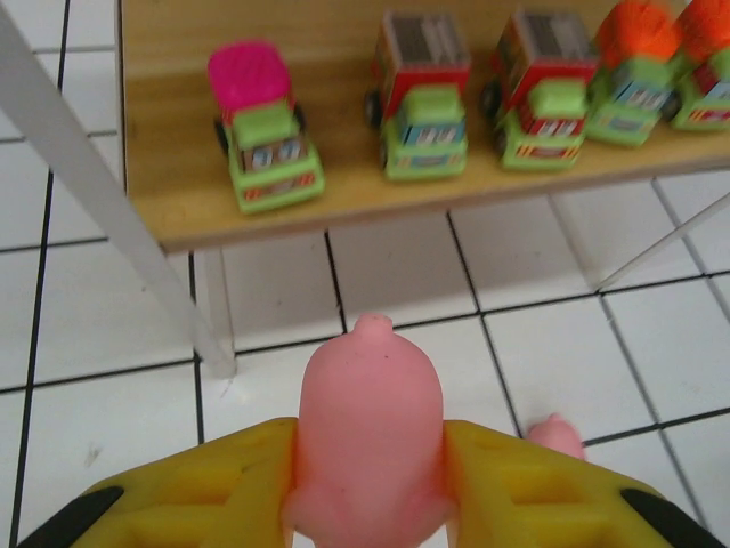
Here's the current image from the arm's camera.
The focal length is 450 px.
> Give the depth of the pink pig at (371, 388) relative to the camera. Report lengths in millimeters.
Approximately 79 mm.
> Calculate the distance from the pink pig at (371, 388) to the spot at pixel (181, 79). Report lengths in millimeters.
Approximately 162 mm.
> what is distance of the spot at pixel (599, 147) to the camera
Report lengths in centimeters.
Approximately 18.8 cm.
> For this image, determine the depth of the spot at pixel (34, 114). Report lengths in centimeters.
Approximately 9.4 cm.
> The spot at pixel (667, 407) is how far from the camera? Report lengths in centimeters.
Approximately 31.4 cm.
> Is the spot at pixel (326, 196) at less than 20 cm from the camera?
Yes.
